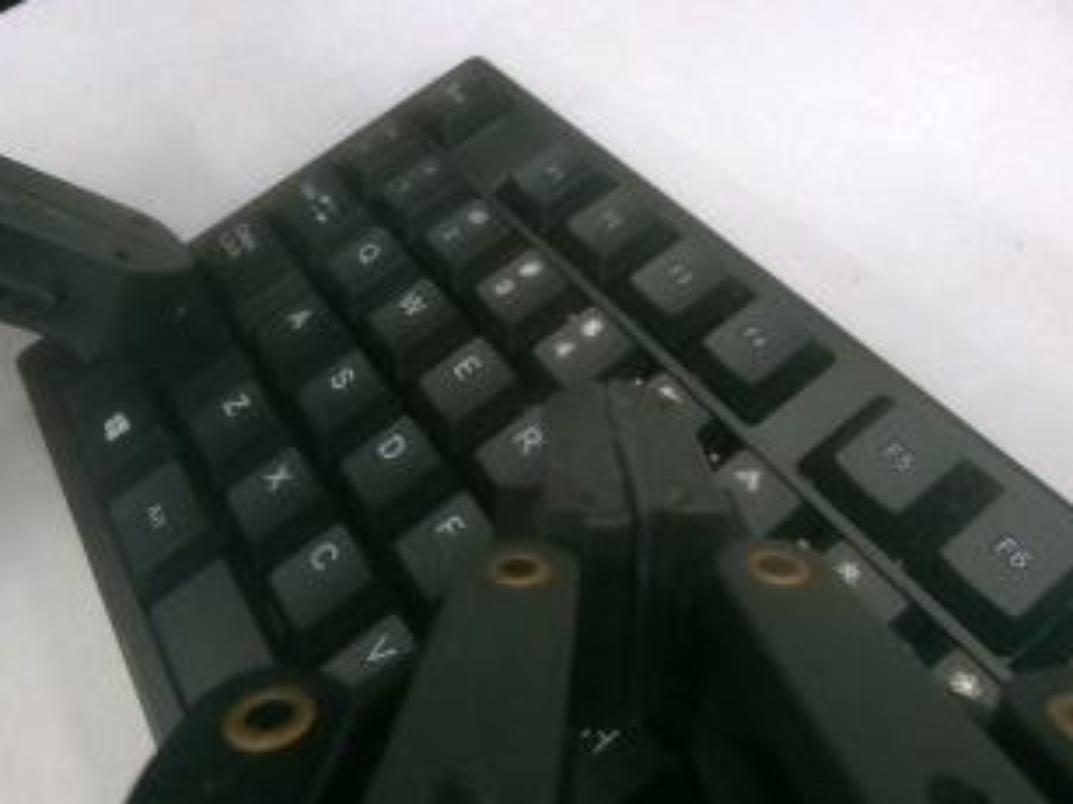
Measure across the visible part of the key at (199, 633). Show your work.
Real size ~ 1.5 cm
Endpoints: (163, 652), (247, 610)
Size in pixels = sqrt((247 - 163)**2 + (652 - 610)**2) = 94 px
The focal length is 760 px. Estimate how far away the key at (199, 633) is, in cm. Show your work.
Depth = focal length * real size / size in pixels = 760 * 1.5 / 94 = 12.1 cm
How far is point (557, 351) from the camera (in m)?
0.132
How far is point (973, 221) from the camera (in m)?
0.159
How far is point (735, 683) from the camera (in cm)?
6.4
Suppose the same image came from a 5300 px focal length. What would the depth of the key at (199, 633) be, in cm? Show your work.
Depth = focal length * real size / size in pixels = 5300 * 1.5 / 94 = 84.6 cm
